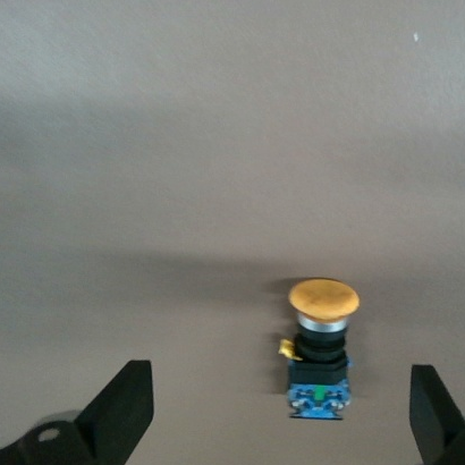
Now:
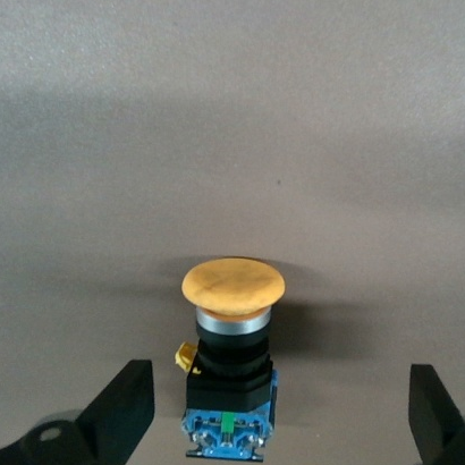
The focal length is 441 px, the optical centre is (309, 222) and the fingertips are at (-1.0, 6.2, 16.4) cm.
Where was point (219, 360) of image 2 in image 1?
[315, 349]
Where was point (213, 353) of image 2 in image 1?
[310, 344]
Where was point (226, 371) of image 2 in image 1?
[319, 357]
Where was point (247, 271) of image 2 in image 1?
[332, 289]
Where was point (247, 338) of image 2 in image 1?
[334, 335]
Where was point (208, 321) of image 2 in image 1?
[307, 322]
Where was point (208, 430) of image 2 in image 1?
[305, 398]
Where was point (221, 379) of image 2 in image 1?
[315, 363]
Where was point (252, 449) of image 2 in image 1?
[334, 411]
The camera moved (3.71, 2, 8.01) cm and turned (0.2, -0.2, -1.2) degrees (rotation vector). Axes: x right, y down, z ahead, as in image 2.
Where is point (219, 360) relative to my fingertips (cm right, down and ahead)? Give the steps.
In image 1: (315, 349)
Lens distortion: small
Without the rotation = (315, 349) rotated by (-0.2, 0.2, 1.2) degrees = (314, 351)
Disparity in x = 314 - 219 = 95 px
Pixels from centre = 314 - 309 = 5 px
Depth = (focal length * move right - pixels from centre * move ahead) / disparity = (441 * 3.71 - 5 * 8.01) / 95 = (1636.11 - 40.05) / 95 = 1596.06 / 95 = 16.8 cm
Right of the camera = (x - centre x) * depth / focal length = (219 - 309) * 16.8 / 441 = -3.4 cm
Down from the camera = (y - centre y) * depth / focal length = (360 - 222) * 16.8 / 441 = 5.3 cm
Offset = (right, down, depth) - fingertips = (-3.4, 5.3, 16.8) - (-1.0, 6.2, 16.4) = (-2.4, -0.9, 0.4) cm
Between the fingers? maybe
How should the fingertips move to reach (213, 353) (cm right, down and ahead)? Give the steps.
In image 1: (310, 344)
Lens distortion: small
Without the rotation = (310, 344) rotated by (-0.2, 0.2, 1.2) degrees = (309, 346)
Disparity in x = 309 - 213 = 96 px
Pixels from centre = 309 - 309 = 0 px
Depth = (focal length * move right - pixels from centre * move ahead) / disparity = (441 * 3.71 - 0 * 8.01) / 96 = (1636.11 - 0) / 96 = 1636.11 / 96 = 17.0 cm
Right of the camera = (x - centre x) * depth / focal length = (213 - 309) * 17.0 / 441 = -3.7 cm
Down from the camera = (y - centre y) * depth / focal length = (353 - 222) * 17.0 / 441 = 5.0 cm
Offset = (right, down, depth) - fingertips = (-3.7, 5.0, 17.0) - (-1.0, 6.2, 16.4) = (-2.7, -1.2, 0.6) cm
Between the fingers? maybe
